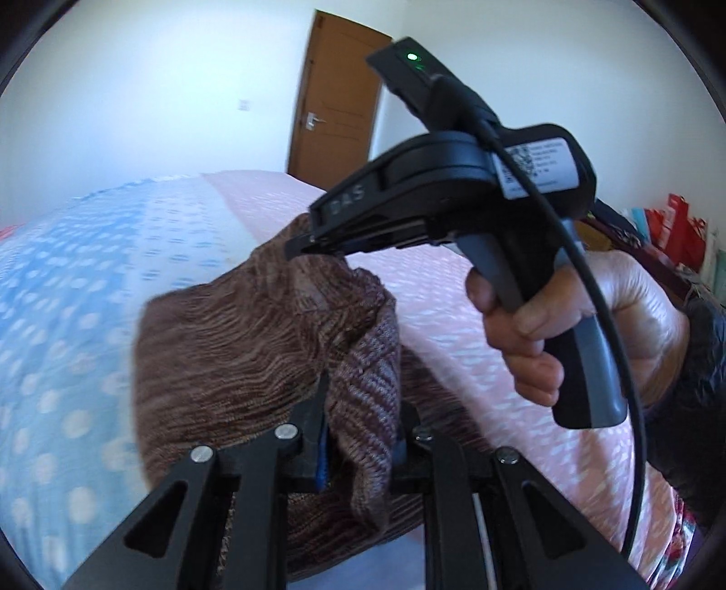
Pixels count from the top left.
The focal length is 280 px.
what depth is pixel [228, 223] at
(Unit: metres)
0.503 metres
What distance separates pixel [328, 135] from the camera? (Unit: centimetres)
209.1 centimetres
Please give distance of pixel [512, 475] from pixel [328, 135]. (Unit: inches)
101.9 inches
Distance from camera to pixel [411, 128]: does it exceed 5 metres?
no
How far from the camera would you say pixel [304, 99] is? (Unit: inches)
69.6 inches
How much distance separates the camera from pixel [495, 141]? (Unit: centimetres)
6.9 centimetres
